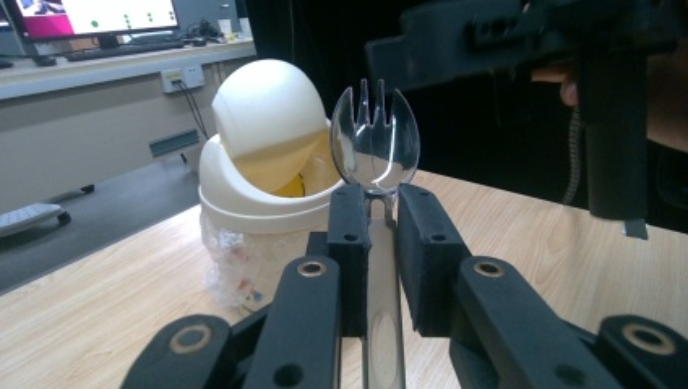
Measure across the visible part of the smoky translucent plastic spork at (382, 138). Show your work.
True span ≈ 3.3 cm
Endpoints: (331, 138), (417, 138)
Span in pixels = 417 - 331 = 86 px
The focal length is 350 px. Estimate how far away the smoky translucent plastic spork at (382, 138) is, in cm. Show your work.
Depth = focal length * true span / span in pixels = 350 * 3.3 / 86 = 13.4 cm
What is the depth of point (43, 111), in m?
1.12
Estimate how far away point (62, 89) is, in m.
1.14
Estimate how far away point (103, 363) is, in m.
0.30
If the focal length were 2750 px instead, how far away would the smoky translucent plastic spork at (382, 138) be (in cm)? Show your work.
Depth = focal length * true span / span in pixels = 2750 * 3.3 / 86 = 105.5 cm
